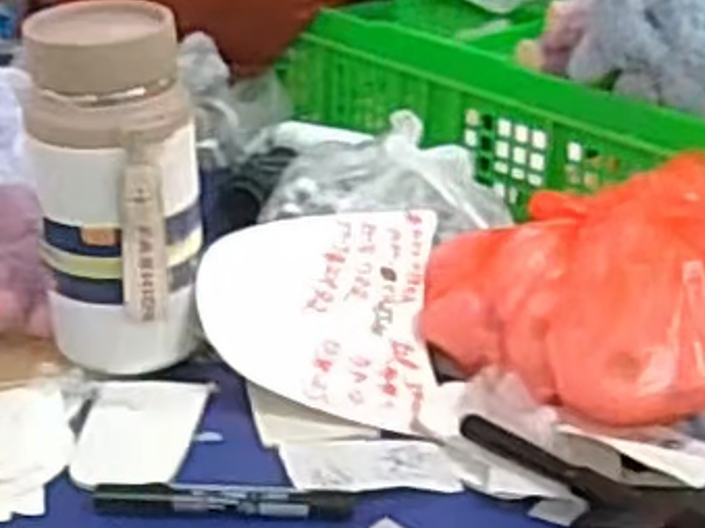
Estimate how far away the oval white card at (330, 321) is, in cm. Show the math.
Endpoints: (196, 309), (421, 309)
True size ≈ 13.6 cm
Apparent size = 421 − 196 = 225 px
Focal length ≈ 1240 px
Depth = focal length × true size ÷ apparent size = 1240 × 13.6 ÷ 225 = 75.0 cm
